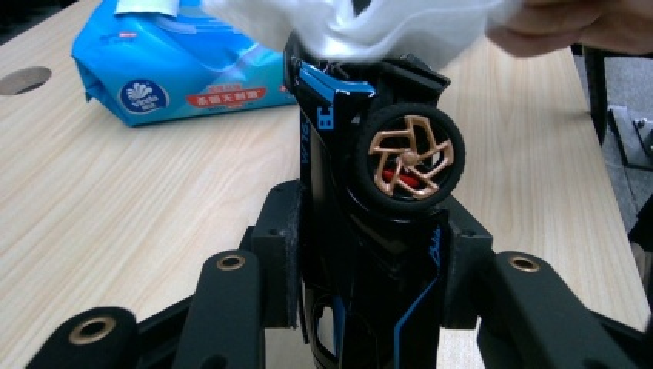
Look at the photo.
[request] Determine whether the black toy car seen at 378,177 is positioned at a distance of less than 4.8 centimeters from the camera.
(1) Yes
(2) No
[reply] (2)
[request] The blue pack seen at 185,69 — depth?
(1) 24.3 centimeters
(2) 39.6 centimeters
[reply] (1)
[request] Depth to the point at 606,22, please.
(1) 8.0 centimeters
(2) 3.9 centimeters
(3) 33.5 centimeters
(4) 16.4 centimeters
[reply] (4)
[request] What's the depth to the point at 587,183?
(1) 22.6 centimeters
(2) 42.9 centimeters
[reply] (1)
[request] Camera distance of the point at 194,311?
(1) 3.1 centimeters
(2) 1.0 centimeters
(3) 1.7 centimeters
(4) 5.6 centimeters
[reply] (4)
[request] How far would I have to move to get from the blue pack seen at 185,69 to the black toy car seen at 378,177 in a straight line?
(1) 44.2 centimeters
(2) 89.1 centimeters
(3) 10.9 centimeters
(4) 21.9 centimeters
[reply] (4)
